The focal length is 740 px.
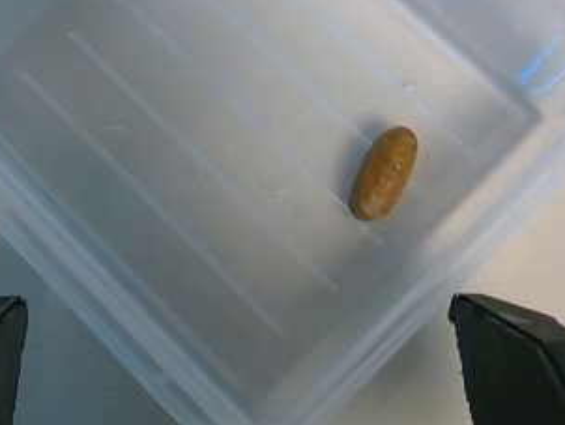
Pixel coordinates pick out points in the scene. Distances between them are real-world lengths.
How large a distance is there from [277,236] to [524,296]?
49 mm

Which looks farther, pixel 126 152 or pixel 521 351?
pixel 126 152

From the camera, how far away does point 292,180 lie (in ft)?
0.501

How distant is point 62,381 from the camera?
0.138 meters

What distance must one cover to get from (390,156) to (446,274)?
0.026 meters

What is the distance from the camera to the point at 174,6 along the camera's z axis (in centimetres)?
16.5

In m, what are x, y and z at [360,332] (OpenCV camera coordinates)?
(0.015, 0.023, 0.144)

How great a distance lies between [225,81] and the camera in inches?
6.29

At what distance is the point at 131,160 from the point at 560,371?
0.299ft

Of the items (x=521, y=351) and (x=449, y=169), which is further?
(x=449, y=169)

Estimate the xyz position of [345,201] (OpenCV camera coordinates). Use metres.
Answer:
(0.012, -0.002, 0.152)

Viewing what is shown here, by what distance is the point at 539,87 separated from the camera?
16.2 cm

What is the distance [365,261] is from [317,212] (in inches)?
0.54

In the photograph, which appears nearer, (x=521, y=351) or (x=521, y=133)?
(x=521, y=351)

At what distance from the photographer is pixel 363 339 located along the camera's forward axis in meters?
0.144

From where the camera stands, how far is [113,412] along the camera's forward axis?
0.137 meters

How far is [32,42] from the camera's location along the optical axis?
0.159m

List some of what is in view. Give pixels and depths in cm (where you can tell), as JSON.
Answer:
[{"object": "brownish medicine", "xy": [384, 171], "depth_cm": 14.9}, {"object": "clear square box", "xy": [242, 111]}]
